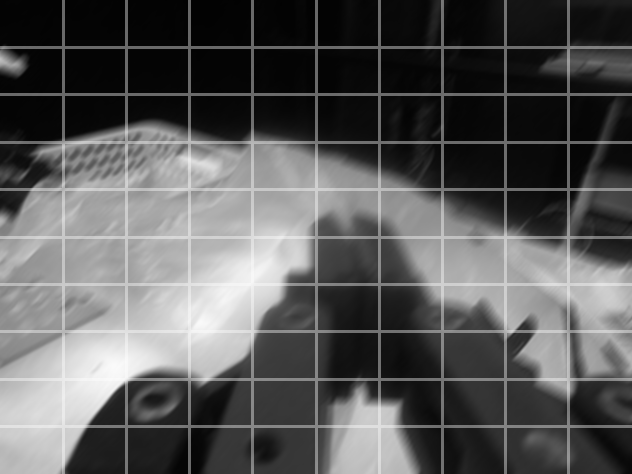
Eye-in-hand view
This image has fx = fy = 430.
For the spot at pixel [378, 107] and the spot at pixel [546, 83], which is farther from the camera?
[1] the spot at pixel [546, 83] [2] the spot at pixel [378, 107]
[2]
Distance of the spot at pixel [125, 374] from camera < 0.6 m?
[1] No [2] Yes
[2]
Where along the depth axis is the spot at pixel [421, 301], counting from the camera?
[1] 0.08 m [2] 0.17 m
[1]
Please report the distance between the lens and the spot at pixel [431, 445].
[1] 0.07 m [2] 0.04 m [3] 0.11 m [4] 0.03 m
[1]
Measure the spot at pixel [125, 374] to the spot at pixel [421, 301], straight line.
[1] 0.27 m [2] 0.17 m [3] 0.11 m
[1]
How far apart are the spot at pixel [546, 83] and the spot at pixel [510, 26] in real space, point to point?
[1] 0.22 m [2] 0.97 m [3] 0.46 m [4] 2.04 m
[2]
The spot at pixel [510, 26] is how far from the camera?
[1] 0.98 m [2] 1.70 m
[2]
